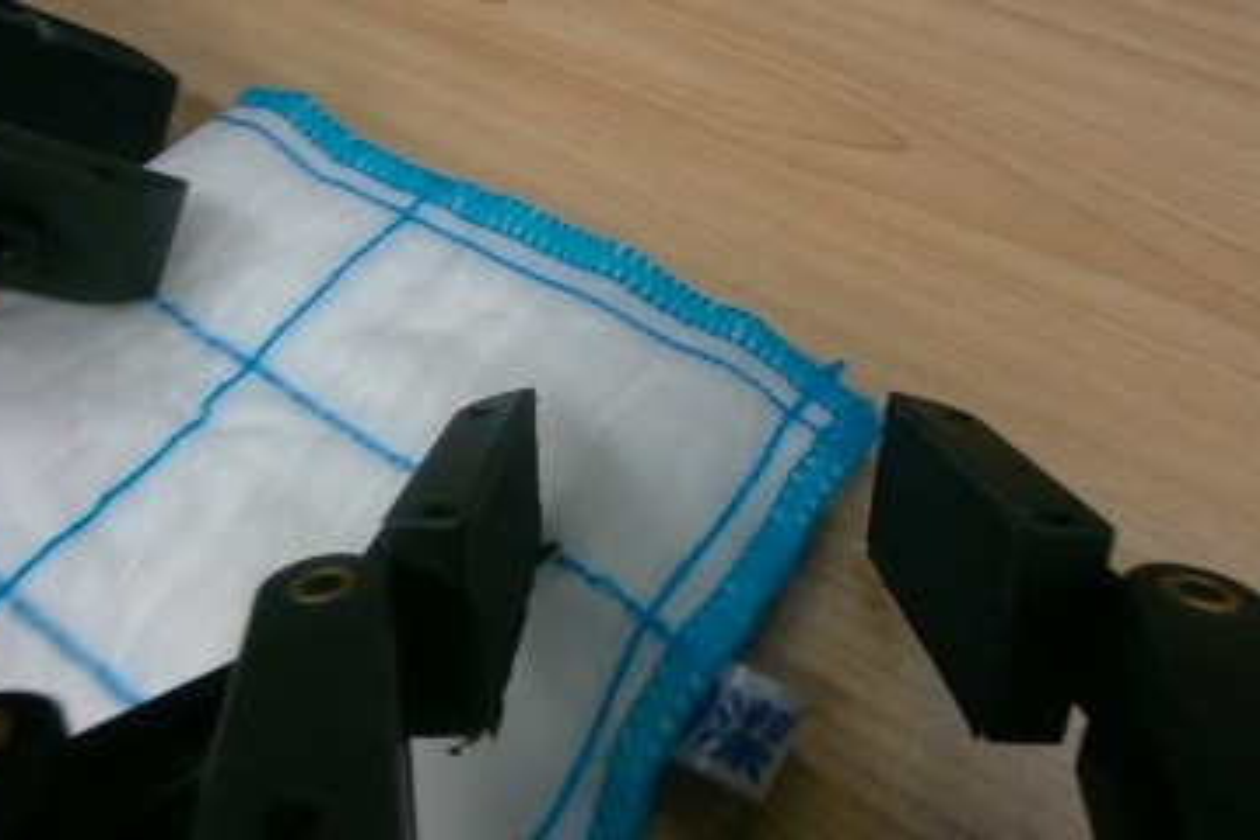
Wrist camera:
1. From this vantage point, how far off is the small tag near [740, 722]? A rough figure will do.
0.10 metres
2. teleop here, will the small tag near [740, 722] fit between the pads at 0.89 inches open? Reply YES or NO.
YES
